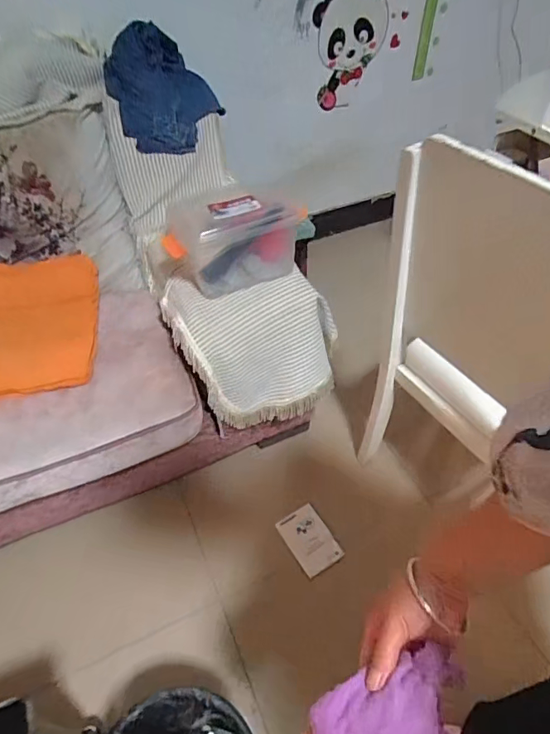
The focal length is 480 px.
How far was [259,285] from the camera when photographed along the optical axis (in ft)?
3.536

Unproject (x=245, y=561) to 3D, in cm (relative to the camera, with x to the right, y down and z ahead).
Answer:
(-7.6, 50.5, 124.6)

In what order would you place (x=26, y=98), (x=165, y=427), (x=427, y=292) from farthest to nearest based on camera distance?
(x=26, y=98) > (x=165, y=427) > (x=427, y=292)

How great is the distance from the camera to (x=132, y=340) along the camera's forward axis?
46.68 inches

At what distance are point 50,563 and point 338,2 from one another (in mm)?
2050

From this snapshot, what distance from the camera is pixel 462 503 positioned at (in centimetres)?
125.9

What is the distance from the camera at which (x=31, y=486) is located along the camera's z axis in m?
1.010

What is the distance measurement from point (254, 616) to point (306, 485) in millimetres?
349

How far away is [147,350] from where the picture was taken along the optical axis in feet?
3.831

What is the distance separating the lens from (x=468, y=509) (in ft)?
4.110

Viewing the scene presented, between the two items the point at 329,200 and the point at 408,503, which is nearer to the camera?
the point at 408,503

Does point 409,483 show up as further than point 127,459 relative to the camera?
Yes

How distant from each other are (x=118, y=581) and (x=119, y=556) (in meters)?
0.063

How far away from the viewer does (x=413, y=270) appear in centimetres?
90.9

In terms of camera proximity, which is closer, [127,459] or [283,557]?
[127,459]

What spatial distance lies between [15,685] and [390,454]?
1033mm

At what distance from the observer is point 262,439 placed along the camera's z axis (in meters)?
1.344

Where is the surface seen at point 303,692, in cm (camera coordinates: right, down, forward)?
(6.6, 75.3, 110.9)

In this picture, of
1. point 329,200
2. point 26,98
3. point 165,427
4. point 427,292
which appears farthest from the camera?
point 329,200

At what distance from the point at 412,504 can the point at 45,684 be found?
3.127ft

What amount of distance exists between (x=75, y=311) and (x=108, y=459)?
37.0cm

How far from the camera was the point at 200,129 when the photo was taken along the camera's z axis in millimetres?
1321

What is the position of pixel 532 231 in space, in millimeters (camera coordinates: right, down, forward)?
(457, -240, 850)
